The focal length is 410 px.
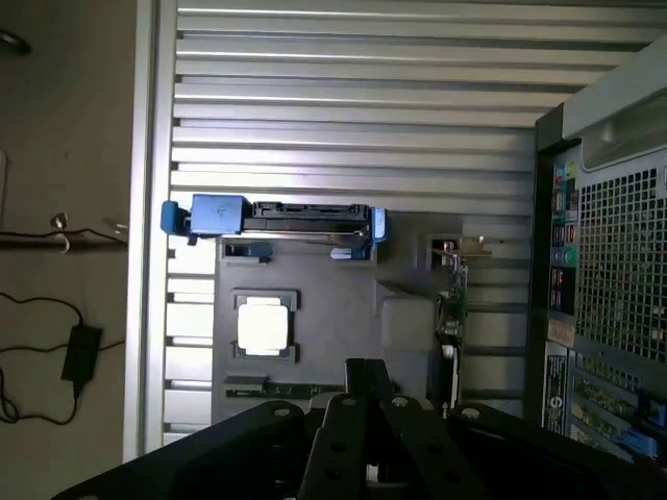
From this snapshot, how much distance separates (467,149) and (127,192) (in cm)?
115.1

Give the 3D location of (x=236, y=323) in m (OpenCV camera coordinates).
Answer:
(-0.085, 0.061, 0.363)

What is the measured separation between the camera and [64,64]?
126.0 cm

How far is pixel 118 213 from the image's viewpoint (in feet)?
4.076

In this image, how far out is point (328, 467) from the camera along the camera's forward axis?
0.255 feet

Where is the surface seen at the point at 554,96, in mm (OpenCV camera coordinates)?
(202, -144, 368)

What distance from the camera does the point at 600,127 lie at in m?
0.285

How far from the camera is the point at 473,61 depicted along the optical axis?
1.216 feet

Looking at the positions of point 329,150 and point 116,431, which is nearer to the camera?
point 329,150

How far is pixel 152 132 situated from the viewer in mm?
380

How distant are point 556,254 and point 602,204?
0.067m

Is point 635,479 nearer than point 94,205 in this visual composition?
Yes

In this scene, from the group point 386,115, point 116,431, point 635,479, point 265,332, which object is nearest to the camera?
point 635,479

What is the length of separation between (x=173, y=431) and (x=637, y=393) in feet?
1.198

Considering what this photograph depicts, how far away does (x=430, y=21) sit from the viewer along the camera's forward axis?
372mm

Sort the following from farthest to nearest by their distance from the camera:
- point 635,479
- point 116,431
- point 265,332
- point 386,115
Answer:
point 116,431 → point 386,115 → point 265,332 → point 635,479

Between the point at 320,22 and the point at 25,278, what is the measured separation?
131.0 centimetres

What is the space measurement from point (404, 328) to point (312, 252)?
154mm

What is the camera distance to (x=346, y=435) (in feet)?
0.295

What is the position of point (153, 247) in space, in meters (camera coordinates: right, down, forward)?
(-0.165, -0.007, 0.377)

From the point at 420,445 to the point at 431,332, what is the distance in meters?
0.141

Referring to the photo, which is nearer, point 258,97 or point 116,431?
point 258,97

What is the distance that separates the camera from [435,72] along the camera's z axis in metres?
0.372
